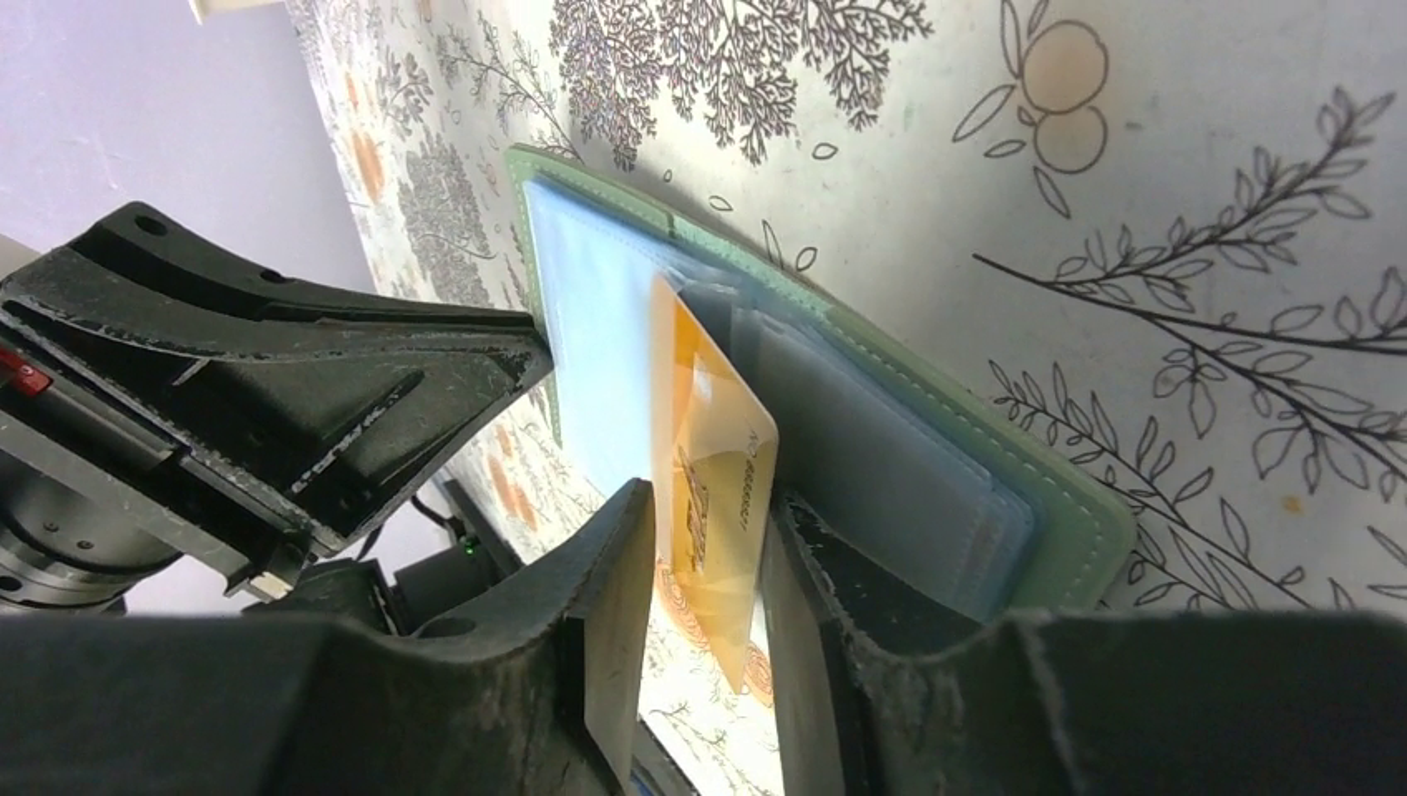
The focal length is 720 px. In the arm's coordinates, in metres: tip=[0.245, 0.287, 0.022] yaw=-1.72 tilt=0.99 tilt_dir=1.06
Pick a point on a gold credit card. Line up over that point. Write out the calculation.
Gold credit card: pixel (714, 440)
Spot straight below the gripper: (716, 489)
Error right in the image ≈ -0.001 m
Error up in the image ≈ 0.012 m
Image right, in the arm's axes = (cos(yaw), sin(yaw)) = (cos(-1.72), sin(-1.72)) = (-0.149, -0.989)
Image up, in the arm's axes = (-sin(yaw), cos(yaw)) = (0.989, -0.149)
Move = error right × image right + error up × image up = -0.001 × (-0.149, -0.989) + 0.012 × (0.989, -0.149) = (0.012, -0.001) m
Goal = tip + move = (0.245, 0.287) + (0.012, -0.001) = (0.257, 0.286) m
Length of the move = √(0.012² + (-0.001)²) = 0.012 m
Lined up before the move (within 0.02 m)? 0.012 < 0.02, so yes
